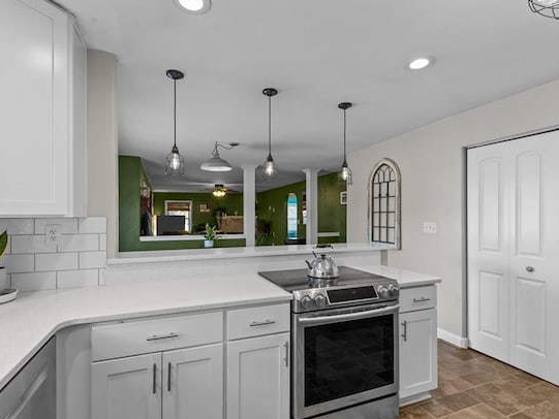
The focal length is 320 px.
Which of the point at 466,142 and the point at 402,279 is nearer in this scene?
the point at 402,279

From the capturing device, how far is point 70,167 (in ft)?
5.38

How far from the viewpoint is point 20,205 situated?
1454 millimetres

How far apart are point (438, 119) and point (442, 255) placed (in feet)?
4.81

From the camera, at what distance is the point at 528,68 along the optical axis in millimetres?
2255

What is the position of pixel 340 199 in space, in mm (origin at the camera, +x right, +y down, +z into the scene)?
(1361, -215, 7075)

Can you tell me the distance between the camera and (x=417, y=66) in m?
2.21

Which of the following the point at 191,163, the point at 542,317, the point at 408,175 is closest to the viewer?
the point at 542,317

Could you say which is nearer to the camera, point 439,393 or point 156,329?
point 156,329

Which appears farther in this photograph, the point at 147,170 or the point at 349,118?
the point at 147,170

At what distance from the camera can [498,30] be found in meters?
1.79

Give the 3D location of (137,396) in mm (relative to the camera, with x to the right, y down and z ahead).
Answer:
(-658, 874, 1467)

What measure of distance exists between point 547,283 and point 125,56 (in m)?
3.54

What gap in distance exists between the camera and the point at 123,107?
307 centimetres

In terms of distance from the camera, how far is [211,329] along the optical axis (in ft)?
5.23

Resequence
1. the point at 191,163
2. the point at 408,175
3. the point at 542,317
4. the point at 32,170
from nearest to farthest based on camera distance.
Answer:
1. the point at 32,170
2. the point at 542,317
3. the point at 408,175
4. the point at 191,163

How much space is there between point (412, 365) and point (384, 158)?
2900 mm

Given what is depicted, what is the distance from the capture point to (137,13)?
5.43 feet

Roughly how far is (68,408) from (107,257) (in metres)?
0.87

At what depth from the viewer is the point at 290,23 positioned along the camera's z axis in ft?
5.65

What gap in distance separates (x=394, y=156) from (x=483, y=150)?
1.26 meters

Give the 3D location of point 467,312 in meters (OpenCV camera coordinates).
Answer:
(1.88, 1.03, 3.16)

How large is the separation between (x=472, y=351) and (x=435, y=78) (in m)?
2.56
